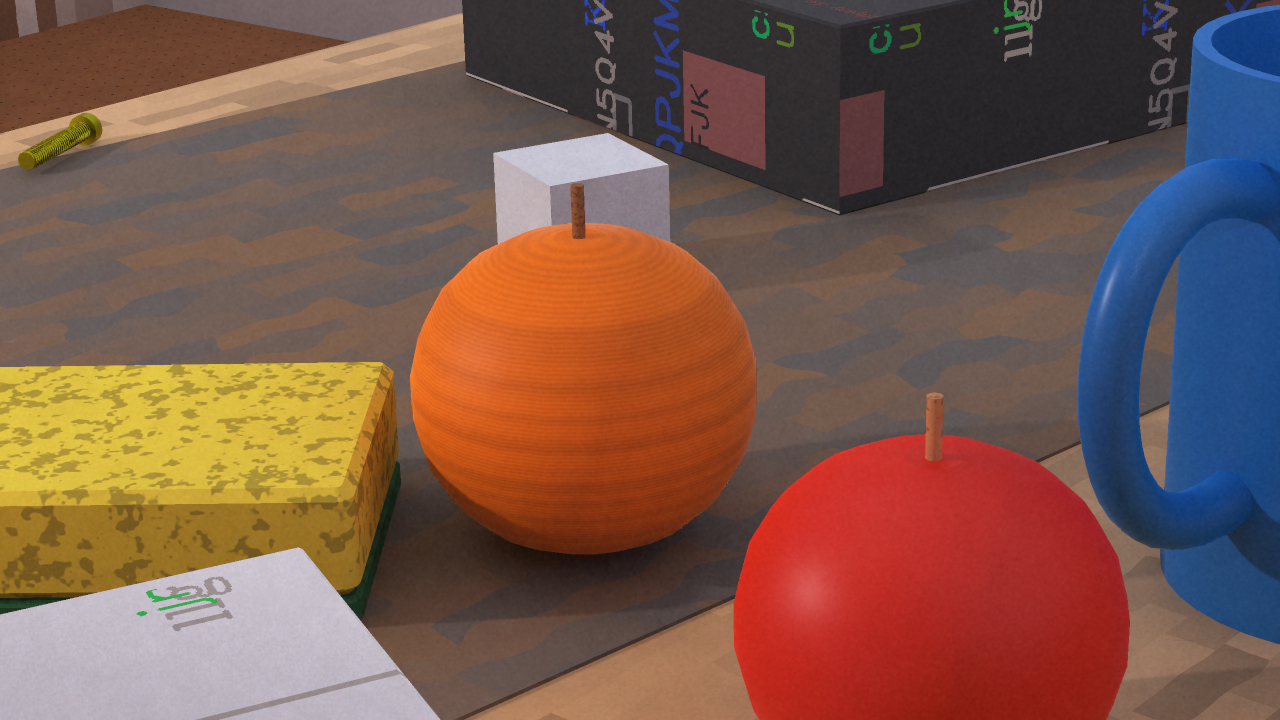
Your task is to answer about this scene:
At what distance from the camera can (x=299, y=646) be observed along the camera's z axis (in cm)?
26.9

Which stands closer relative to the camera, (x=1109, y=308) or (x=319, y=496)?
(x=1109, y=308)

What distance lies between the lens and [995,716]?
33.8 cm

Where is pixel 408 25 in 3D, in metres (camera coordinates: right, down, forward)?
(-0.398, -0.576, 4.054)

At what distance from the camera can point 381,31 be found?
4099 mm

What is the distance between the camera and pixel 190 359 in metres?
0.551

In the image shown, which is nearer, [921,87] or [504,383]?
[504,383]

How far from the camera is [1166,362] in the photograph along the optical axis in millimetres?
535

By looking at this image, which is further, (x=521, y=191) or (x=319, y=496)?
(x=521, y=191)

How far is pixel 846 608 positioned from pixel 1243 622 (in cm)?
11.0

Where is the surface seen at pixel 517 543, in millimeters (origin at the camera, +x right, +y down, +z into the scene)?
(-23, 34, 443)

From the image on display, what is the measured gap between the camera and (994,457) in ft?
1.174

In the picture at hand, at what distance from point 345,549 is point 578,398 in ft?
0.163

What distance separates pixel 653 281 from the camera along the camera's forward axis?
0.428 metres

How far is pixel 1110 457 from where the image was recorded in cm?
38.5

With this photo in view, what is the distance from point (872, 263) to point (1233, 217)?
0.217 metres

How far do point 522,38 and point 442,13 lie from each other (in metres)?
3.298
